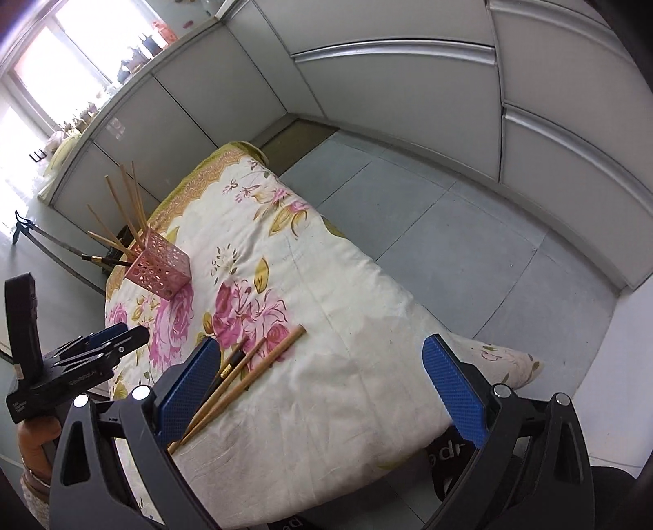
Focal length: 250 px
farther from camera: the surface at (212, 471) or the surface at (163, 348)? surface at (163, 348)
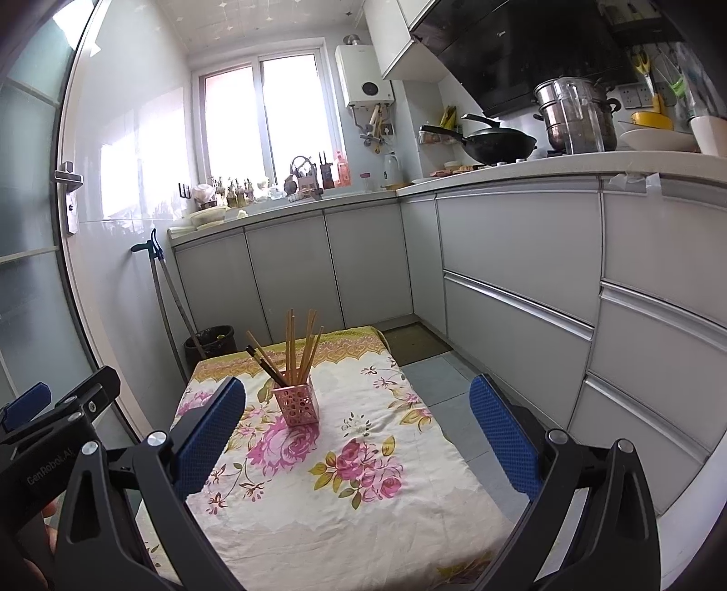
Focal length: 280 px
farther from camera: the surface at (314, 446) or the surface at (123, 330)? surface at (123, 330)
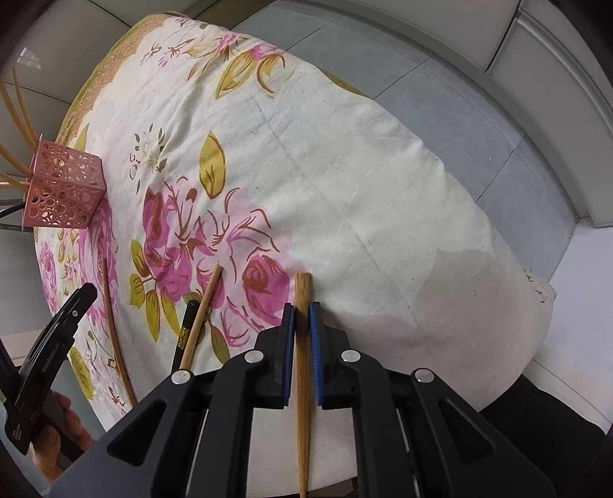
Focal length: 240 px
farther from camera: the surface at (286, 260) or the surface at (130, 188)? surface at (130, 188)
